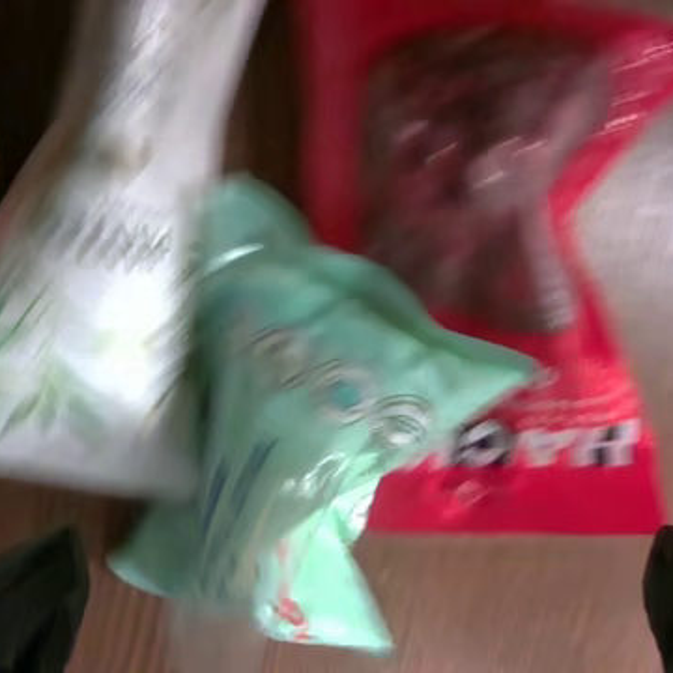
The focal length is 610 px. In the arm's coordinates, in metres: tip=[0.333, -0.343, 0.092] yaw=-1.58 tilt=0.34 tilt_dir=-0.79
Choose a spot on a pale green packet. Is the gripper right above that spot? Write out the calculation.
Pale green packet: at (344, 382)
Going straight down, the gripper lands at: (316, 452)
Offset right in the image ~ 0.008 m
Offset up in the image ~ 0.015 m
Image right, in the arm's axes = (cos(yaw), sin(yaw)) = (cos(-1.58), sin(-1.58)) = (-0.009, -1.000)
Image up, in the arm's axes = (-sin(yaw), cos(yaw)) = (1.000, -0.009)
Move = offset right * image right + offset up * image up = 0.008 * (-0.009, -1.000) + 0.015 * (1.000, -0.009) = (0.015, -0.008) m
Goal = tip + move = (0.333, -0.343) + (0.015, -0.008) = (0.348, -0.351) m
Length of the move = sqrt(0.015**2 + (-0.008)**2) = 0.017 m
Lined up (within 0.02 m)? 0.017 < 0.02, so yes
